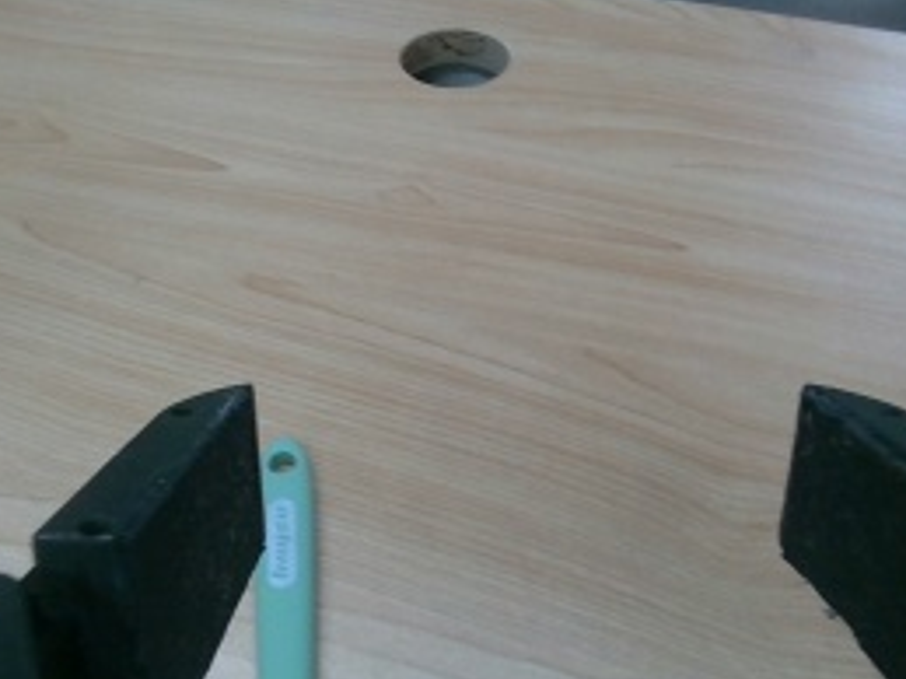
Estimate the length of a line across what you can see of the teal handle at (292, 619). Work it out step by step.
Actual span ≈ 1.4 cm
Endpoints: (256, 619), (312, 620)
Span in the image = √((312 - 256)² + (620 - 619)²) = 56 px
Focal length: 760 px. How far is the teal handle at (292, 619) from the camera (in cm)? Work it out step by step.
Depth = focal length · actual span / span in the image = 760 · 1.4 / 56 = 19.0 cm
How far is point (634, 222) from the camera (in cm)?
27.7
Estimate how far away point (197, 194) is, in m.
0.286
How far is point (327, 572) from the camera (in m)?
0.196
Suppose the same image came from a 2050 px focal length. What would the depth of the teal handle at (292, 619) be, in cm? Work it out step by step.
Depth = focal length · actual span / span in the image = 2050 · 1.4 / 56 = 51.2 cm
